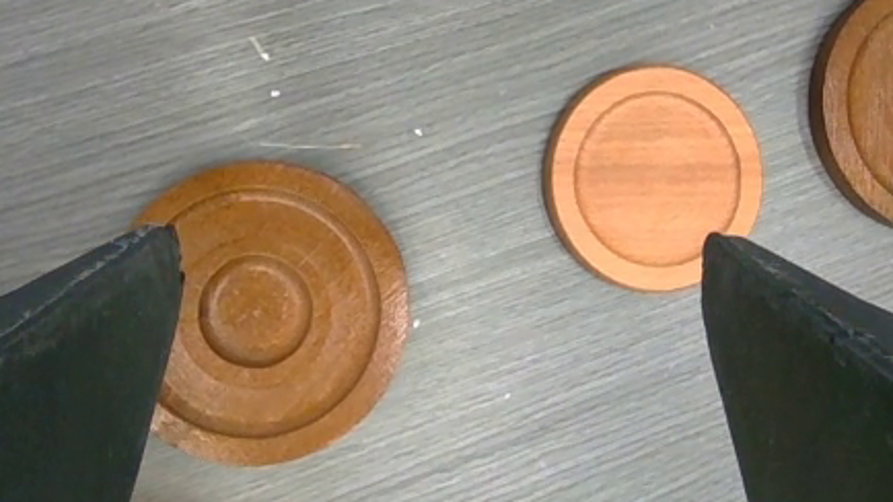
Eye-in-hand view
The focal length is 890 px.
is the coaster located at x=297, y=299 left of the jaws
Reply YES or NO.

YES.

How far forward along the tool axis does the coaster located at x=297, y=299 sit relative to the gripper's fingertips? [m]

0.083

